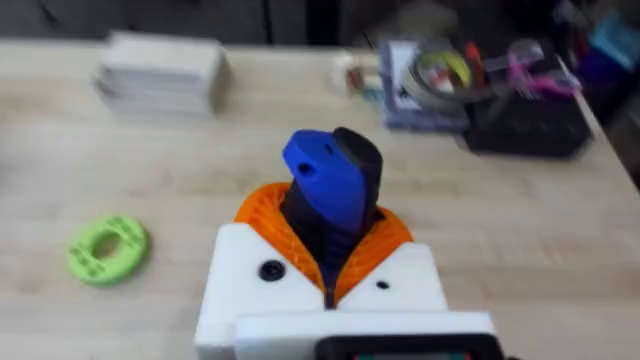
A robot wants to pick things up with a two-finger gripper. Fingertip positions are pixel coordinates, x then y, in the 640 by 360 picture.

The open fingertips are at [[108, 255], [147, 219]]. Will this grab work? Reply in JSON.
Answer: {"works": true}

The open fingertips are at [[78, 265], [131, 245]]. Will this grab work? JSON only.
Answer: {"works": false, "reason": "too_narrow"}

